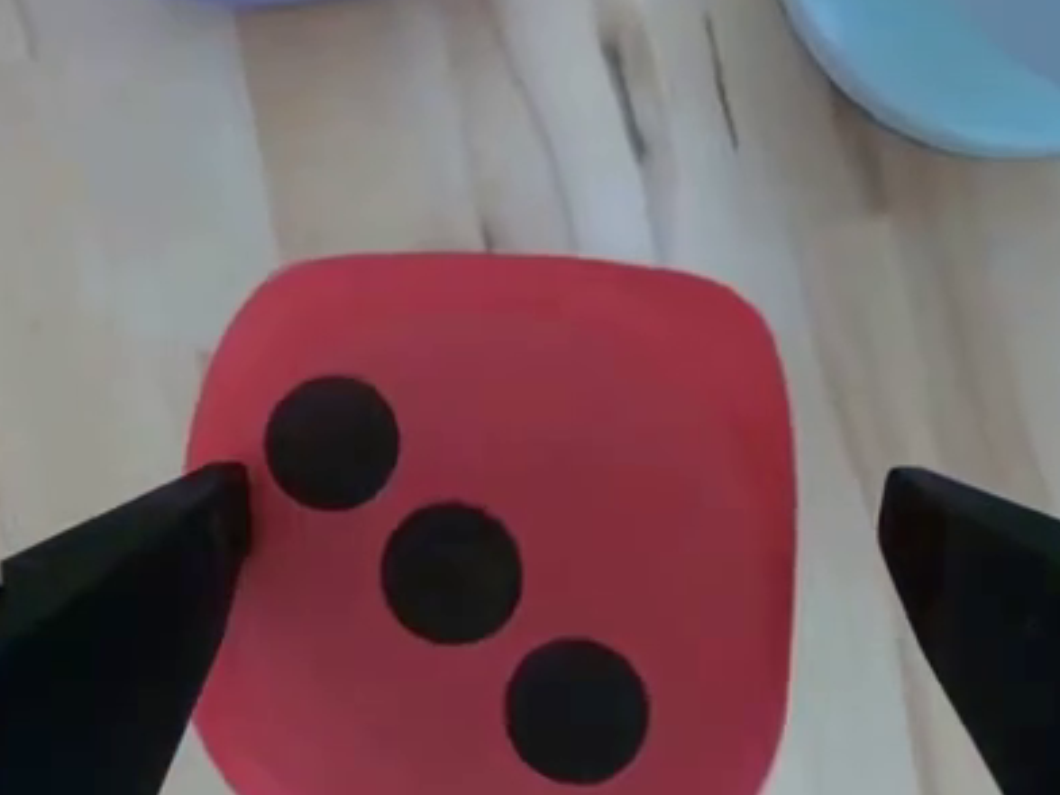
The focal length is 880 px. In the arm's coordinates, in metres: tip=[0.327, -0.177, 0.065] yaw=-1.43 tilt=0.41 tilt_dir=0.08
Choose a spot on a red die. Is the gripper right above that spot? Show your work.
Red die: at (498, 539)
Going straight down, the gripper lands at: (571, 501)
Error right in the picture ≈ -0.009 m
Error up in the picture ≈ -0.005 m
Picture right, in the arm's axes = (cos(yaw), sin(yaw)) = (cos(-1.43), sin(-1.43)) = (0.140, -0.990)
Picture up, in the arm's axes = (-sin(yaw), cos(yaw)) = (0.990, 0.140)
Move = error right × picture right + error up × picture up = -0.009 × (0.140, -0.990) + (-0.005) × (0.990, 0.140) = (-0.006, 0.008) m
Target = tip + move = (0.327, -0.177) + (-0.006, 0.008) = (0.321, -0.169) m
Distance to move = √((-0.006)² + 0.008²) = 0.010 m
Lined up (within 0.02 m)? 0.010 < 0.02, so yes
